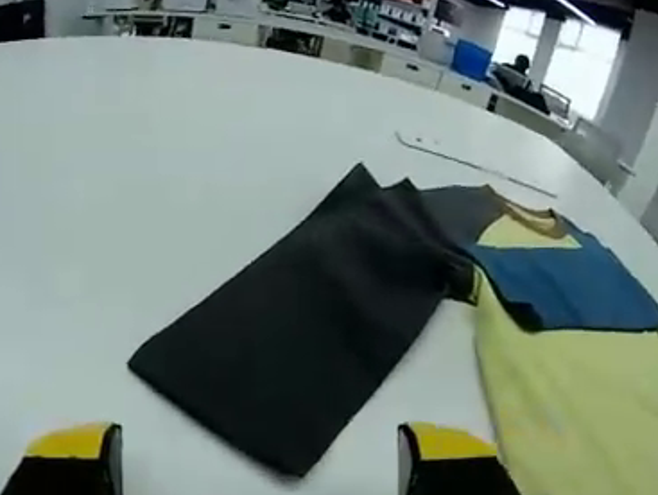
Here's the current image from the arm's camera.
[INFO] 3D distance between the dark grey sleeve near (311,323) and the point at (298,354): 20 millimetres.
[INFO] viewer distance to the dark grey sleeve near (311,323): 183 millimetres.
[INFO] distant one of the point at (25,470), the garment near (508,332): The garment near (508,332).
[INFO] depth of the point at (438,162): 462 millimetres.
[INFO] closest between the point at (493,237) and the point at (336,295): The point at (336,295).
[INFO] true distance the garment near (508,332) to the point at (438,162): 293 millimetres.
[INFO] direct distance the point at (97,24)–the point at (493,237): 2651 millimetres.
